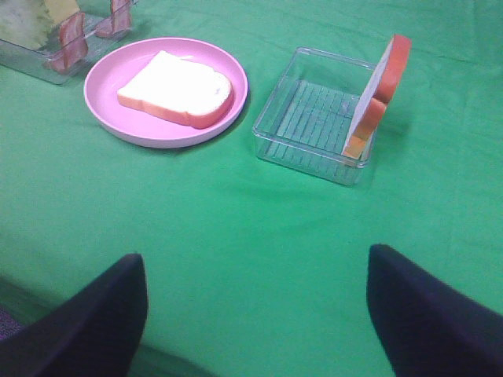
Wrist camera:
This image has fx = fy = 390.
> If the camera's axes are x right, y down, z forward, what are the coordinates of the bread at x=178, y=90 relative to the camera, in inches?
(-3.6, -4.2, 19.7)
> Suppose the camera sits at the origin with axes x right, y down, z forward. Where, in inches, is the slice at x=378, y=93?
(5.0, -3.2, 15.7)
